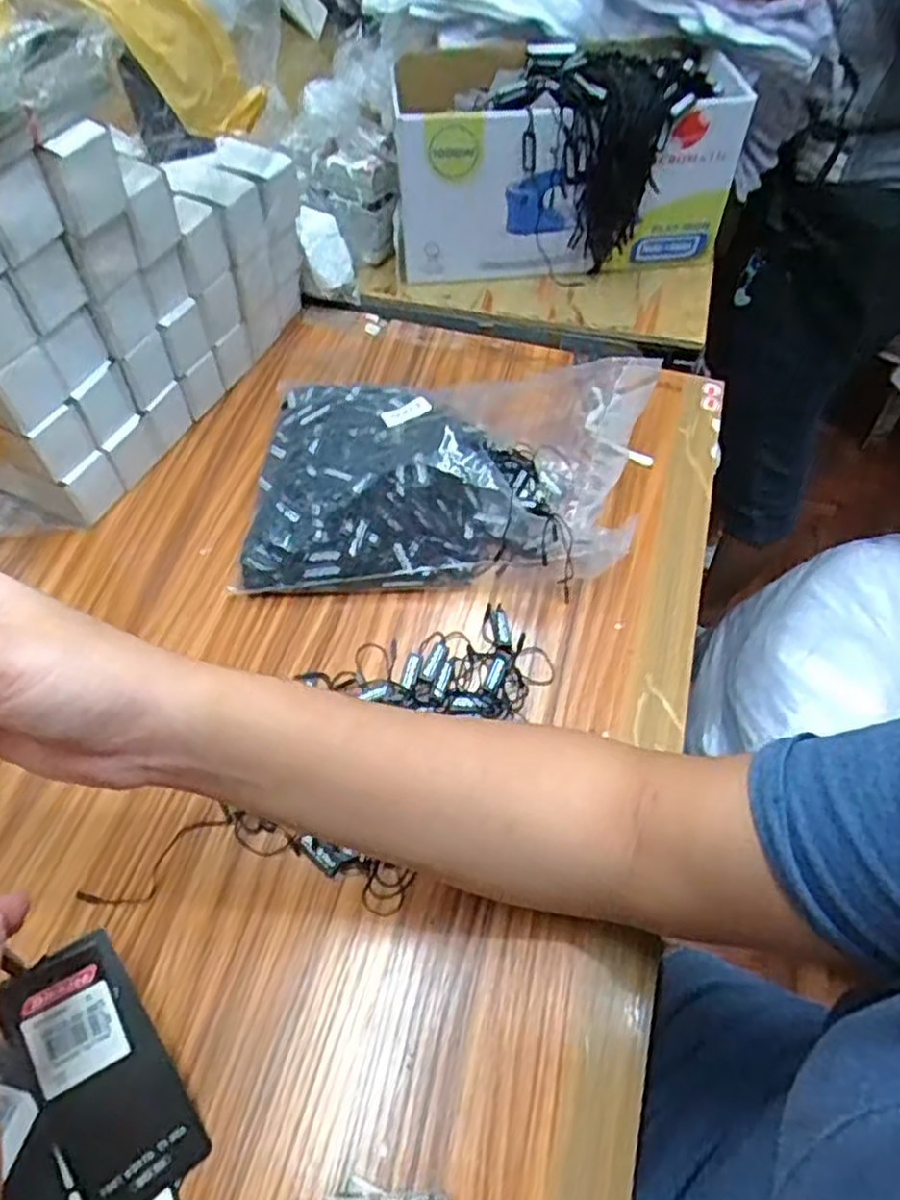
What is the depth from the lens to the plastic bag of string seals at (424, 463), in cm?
51.0
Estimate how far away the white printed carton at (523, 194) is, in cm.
64.0
